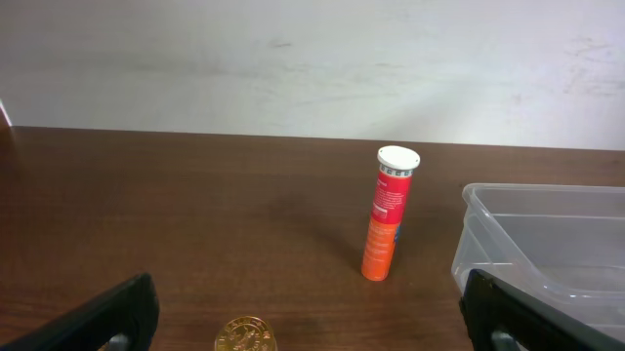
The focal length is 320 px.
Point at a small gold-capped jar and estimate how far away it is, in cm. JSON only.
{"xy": [246, 335], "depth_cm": 25.7}
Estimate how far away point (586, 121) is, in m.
0.622
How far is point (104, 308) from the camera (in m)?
0.072
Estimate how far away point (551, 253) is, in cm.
33.6
